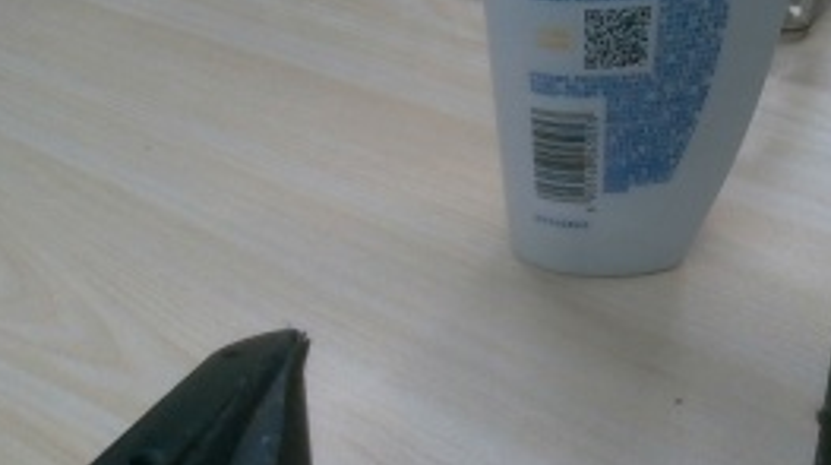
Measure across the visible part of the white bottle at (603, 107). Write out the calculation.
Real size ≈ 5.5 cm
Endpoints: (497, 107), (753, 107)
Apparent size = 753 - 497 = 256 px
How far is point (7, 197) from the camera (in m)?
0.231
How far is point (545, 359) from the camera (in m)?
0.173
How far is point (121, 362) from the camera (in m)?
0.184
